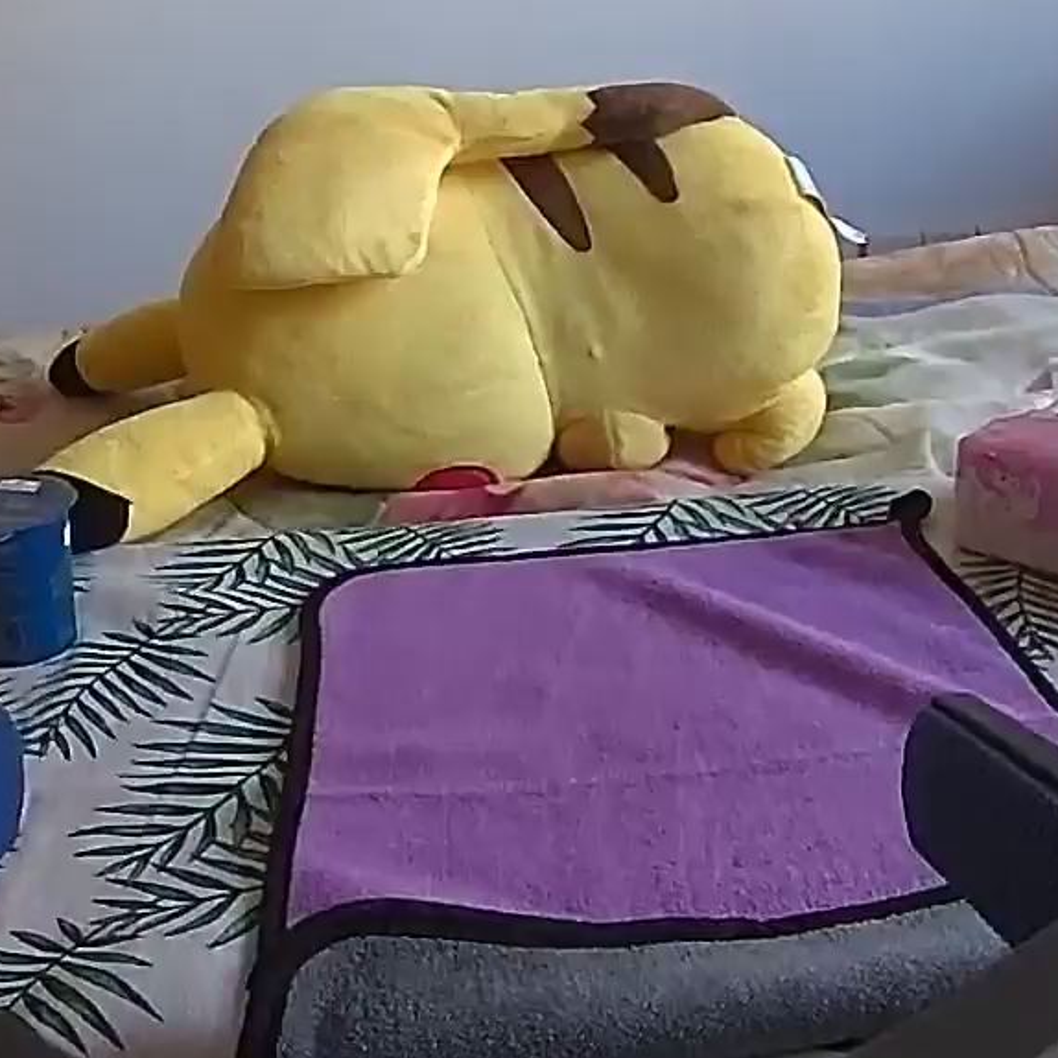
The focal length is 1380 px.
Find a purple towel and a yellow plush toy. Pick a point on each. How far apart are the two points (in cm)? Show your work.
Purple towel: pixel (642, 714), depth ≈ 47.8 cm
Yellow plush toy: pixel (517, 310), depth ≈ 73.5 cm
Gap in the image plane ≈ 16.2 cm
Depth gap = 73.5 - 47.8 = 25.7 cm
Straight-line distance = sqrt(gap in the image plane^2 + depth gap^2) = sqrt(16.2^2 + 25.7^2) = 30.4 cm
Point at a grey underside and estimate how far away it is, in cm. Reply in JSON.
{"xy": [642, 990], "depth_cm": 32.5}
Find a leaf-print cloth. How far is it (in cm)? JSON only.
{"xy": [128, 677], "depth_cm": 52.7}
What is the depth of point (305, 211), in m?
0.69
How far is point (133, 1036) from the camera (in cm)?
32.9
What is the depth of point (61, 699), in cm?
51.3
